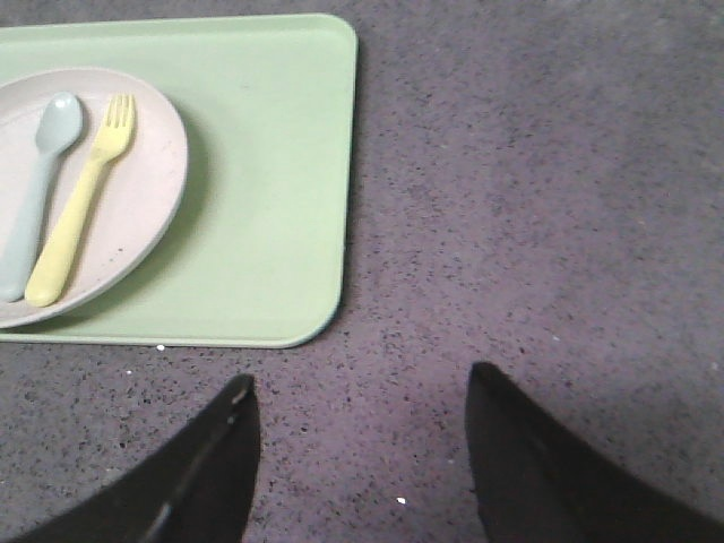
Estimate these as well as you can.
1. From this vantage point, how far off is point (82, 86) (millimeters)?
Depth: 408 millimeters.
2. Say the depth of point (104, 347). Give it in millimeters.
About 319 millimeters from the camera.
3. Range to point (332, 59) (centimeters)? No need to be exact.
41 centimeters from the camera.
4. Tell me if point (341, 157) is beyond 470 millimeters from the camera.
no
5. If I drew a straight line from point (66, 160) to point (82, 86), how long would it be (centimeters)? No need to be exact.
6 centimeters or so.
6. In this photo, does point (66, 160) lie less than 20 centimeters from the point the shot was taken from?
no
